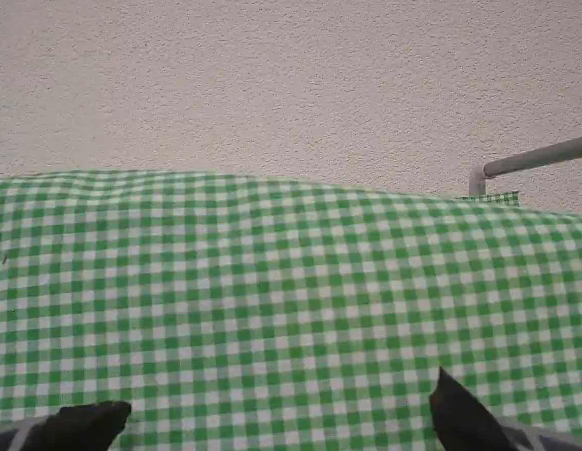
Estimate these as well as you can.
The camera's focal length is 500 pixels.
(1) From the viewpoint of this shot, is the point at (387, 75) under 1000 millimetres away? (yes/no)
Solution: yes
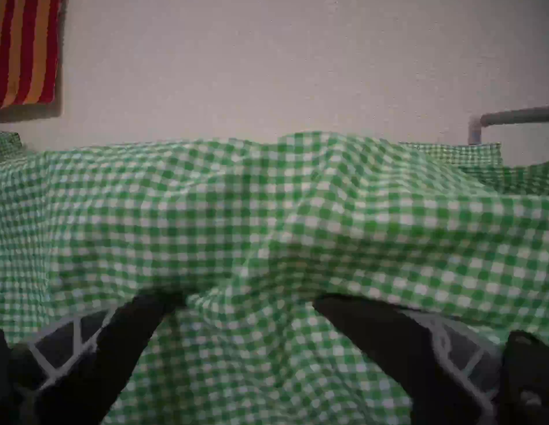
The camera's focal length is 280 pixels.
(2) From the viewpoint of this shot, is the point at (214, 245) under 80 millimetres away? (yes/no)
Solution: no
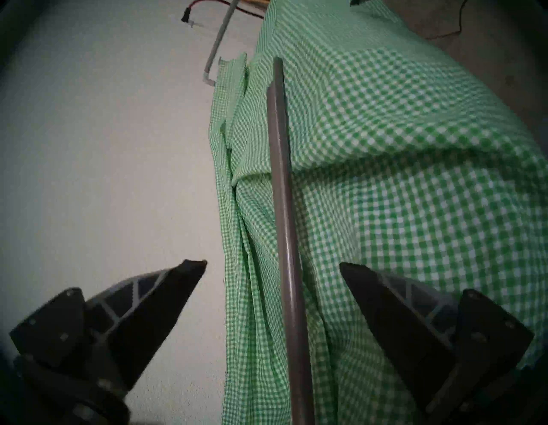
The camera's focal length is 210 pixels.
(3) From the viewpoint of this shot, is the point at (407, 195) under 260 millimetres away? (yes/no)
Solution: yes
